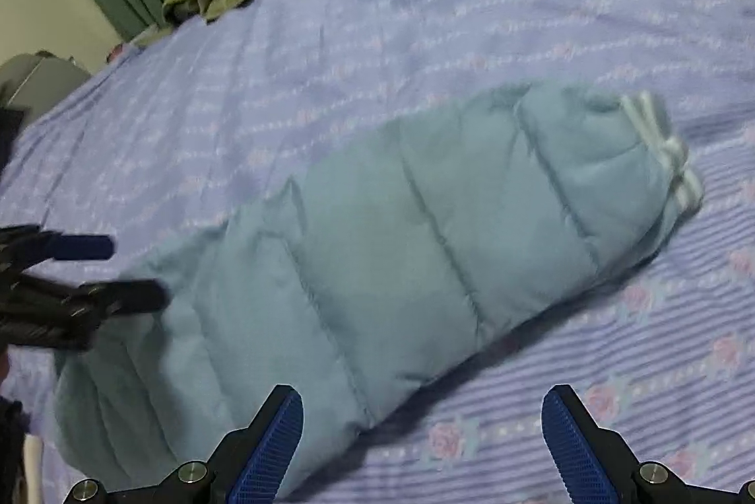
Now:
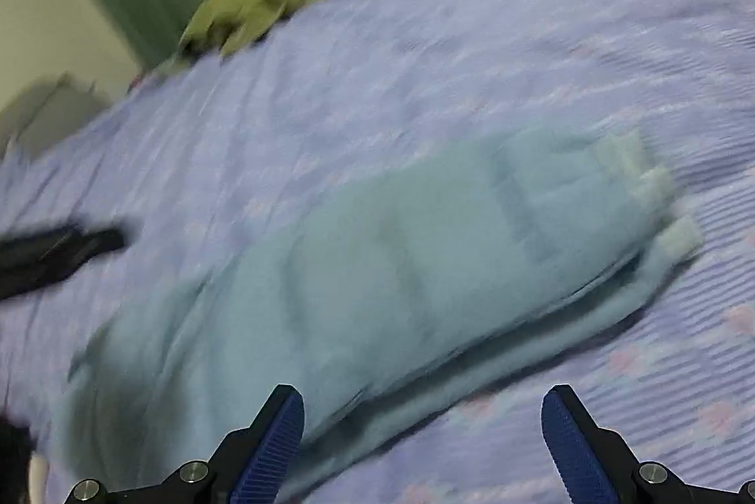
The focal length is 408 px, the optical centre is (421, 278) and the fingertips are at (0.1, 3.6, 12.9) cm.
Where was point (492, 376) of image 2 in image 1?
[515, 321]
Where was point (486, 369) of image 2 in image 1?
[509, 314]
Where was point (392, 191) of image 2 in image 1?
[403, 141]
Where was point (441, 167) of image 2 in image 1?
[457, 112]
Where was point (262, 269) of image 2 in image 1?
[268, 225]
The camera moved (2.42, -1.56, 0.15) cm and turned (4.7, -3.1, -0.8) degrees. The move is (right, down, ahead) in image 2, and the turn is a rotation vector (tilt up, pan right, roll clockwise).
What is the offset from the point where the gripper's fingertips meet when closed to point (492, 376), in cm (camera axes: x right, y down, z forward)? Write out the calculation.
Same point in image 1: (515, 321)
Lens distortion: small
With the camera's turn undone = (515, 321) rotated by (-4.7, 3.1, 0.8) degrees = (539, 358)
Parallax in x = 539 - 492 = 47 px
Pixels from centre = 539 - 421 = 118 px
Depth = (focal length * move right - pixels from centre * move ahead) / parallax = (408 * 2.42 - 118 * 0.15) / 47 = (987.36 - 17.7) / 47 = 969.66 / 47 = 20.6 cm
Right of the camera: about 3.7 cm
Down from the camera: about 5.1 cm
Offset = (right, down, depth) - fingertips = (3.7, 5.1, 20.6) - (0.1, 3.6, 12.9) = (3.6, 1.5, 7.7) cm
Between the fingers? no
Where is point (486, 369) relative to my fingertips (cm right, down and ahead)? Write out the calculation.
Same point in image 1: (509, 314)
Lens distortion: small
With the camera's turn undone = (509, 314) rotated by (-4.7, 3.1, 0.8) degrees = (533, 350)
Parallax in x = 533 - 486 = 47 px
Pixels from centre = 533 - 421 = 112 px
Depth = (focal length * move right - pixels from centre * move ahead) / parallax = (408 * 2.42 - 112 * 0.15) / 47 = (987.36 - 16.8) / 47 = 970.56 / 47 = 20.7 cm
Right of the camera: about 3.4 cm
Down from the camera: about 4.7 cm
Offset = (right, down, depth) - fingertips = (3.4, 4.7, 20.7) - (0.1, 3.6, 12.9) = (3.3, 1.1, 7.8) cm
Between the fingers? no
